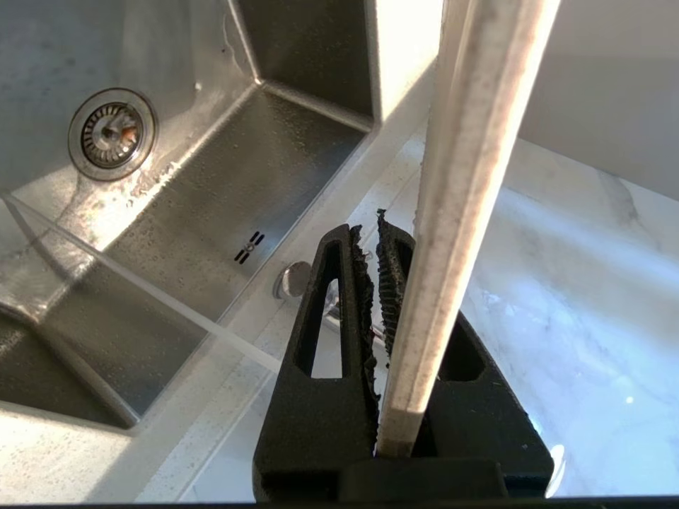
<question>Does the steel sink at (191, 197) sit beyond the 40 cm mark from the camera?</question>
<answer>Yes</answer>
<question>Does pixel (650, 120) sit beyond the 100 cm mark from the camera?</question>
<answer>No</answer>
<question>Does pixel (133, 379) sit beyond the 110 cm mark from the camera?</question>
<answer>No</answer>
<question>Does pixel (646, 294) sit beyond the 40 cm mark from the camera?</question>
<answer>Yes</answer>
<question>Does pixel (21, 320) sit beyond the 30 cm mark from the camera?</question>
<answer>Yes</answer>
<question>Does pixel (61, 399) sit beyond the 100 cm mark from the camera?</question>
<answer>No</answer>
